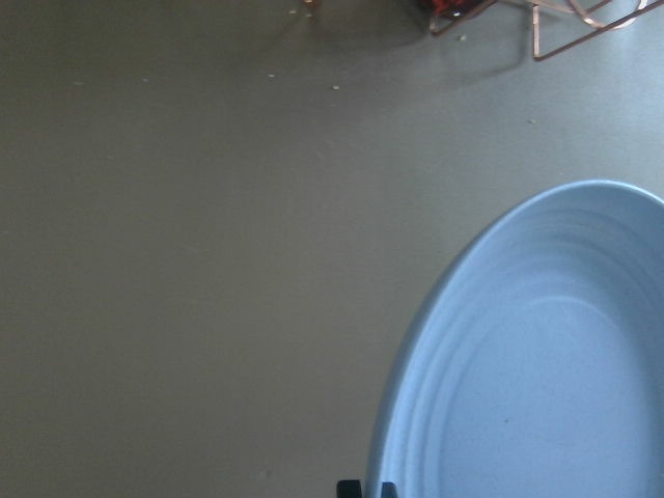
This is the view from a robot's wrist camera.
By my estimate, the spot at pixel (400, 429) is 17.4 centimetres from the camera.
The estimated distance from the spot at pixel (521, 328) to the spot at pixel (636, 202) is 7.2 centimetres.
The spot at pixel (485, 303) and the spot at pixel (557, 452) are 7.7 centimetres apart.
Seen from the camera, the spot at pixel (611, 475) lies at a depth of 21.9 centimetres.
